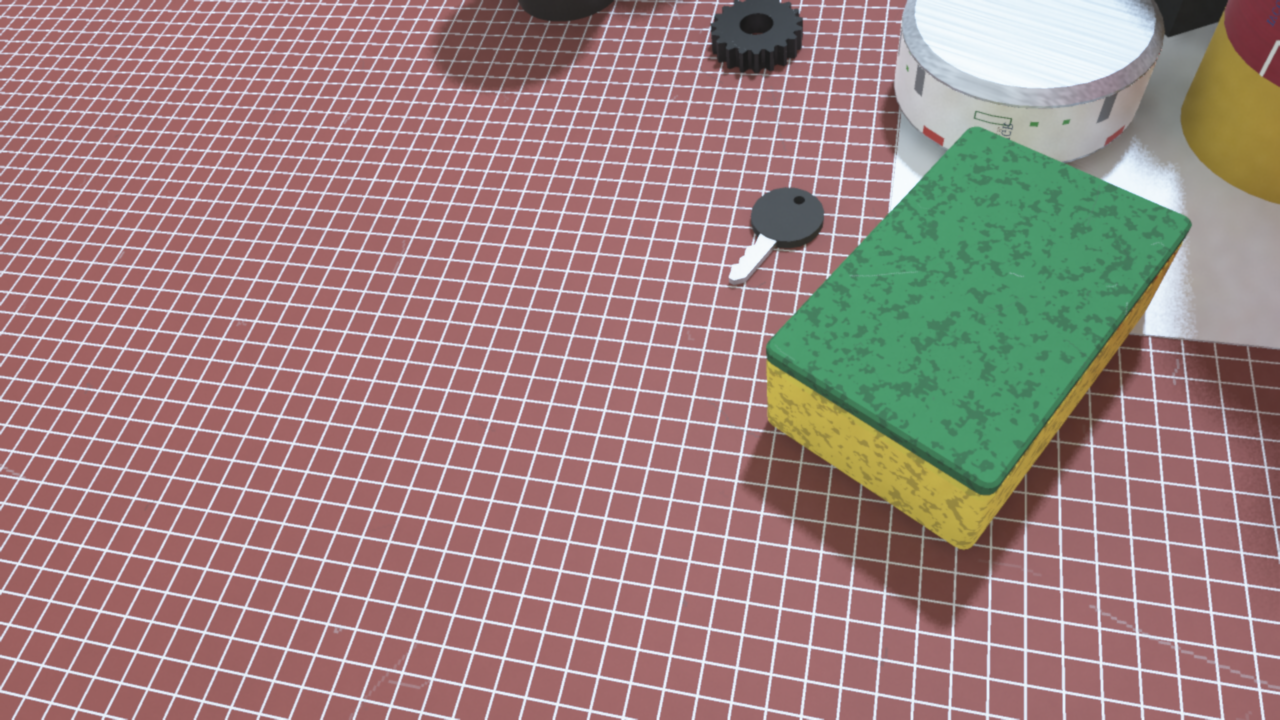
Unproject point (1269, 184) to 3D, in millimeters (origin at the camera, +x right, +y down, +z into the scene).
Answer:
(202, -56, 302)

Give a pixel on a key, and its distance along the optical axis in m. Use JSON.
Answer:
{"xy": [779, 227], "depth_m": 0.322}

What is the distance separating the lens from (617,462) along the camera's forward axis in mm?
283

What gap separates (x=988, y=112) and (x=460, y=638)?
233 mm

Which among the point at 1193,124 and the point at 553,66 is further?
the point at 553,66

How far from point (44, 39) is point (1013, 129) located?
0.44 m

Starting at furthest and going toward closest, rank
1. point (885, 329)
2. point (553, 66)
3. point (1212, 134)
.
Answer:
point (553, 66) > point (1212, 134) > point (885, 329)

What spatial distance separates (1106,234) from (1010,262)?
28 millimetres

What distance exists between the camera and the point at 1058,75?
0.987 feet

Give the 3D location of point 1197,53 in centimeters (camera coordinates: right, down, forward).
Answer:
(20.7, -11.4, 34.8)

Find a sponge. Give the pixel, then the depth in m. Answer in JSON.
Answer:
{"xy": [968, 328], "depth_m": 0.246}

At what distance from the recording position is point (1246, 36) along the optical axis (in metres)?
0.28

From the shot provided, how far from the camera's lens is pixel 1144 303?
0.27 m

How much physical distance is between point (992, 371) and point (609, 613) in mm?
120

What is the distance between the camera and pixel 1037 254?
256mm

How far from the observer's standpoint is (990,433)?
0.749 feet

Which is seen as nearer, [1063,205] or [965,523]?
[965,523]

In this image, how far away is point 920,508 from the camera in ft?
0.82

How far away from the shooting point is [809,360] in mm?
246
